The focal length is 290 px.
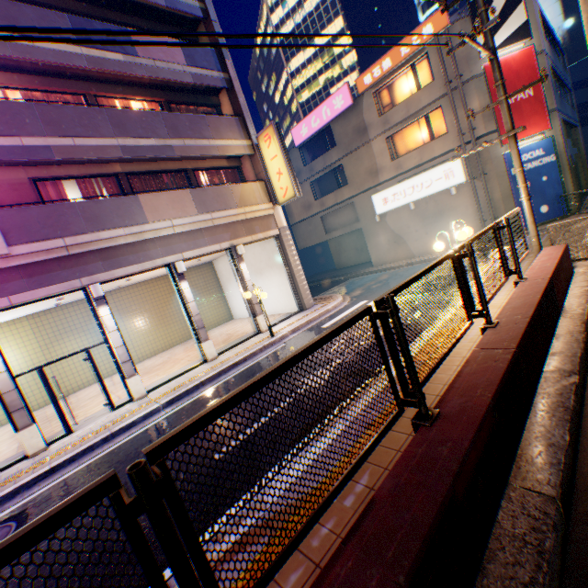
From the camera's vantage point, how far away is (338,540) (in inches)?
122

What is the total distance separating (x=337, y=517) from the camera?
335 cm

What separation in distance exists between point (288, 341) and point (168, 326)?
9916mm

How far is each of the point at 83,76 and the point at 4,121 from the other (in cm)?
411

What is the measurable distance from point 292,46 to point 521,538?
605 cm

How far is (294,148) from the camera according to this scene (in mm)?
25375

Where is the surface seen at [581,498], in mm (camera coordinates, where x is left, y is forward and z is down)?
(-2768, 2834, 1971)

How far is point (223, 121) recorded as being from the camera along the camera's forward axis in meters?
13.5

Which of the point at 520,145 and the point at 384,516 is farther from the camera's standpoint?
the point at 520,145

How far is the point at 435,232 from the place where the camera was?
64.2 feet

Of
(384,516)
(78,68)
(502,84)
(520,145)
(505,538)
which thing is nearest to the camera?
(384,516)

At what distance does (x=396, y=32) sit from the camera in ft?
135

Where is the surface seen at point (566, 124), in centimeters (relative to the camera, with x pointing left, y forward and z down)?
(-1920, 2072, -1195)

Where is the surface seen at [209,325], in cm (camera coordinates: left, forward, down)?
(571, 1995, 215)

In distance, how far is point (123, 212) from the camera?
1038 cm

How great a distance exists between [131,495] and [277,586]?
3.90 meters

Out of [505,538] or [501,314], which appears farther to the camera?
[501,314]

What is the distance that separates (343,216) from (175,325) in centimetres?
1552

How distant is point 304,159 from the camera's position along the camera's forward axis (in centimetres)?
2553

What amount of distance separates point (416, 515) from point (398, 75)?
22791mm

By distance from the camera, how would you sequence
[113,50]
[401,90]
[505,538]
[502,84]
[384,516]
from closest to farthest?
[384,516] < [505,538] < [502,84] < [113,50] < [401,90]

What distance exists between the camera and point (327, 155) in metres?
23.3

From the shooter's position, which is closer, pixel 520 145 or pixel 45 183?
pixel 45 183
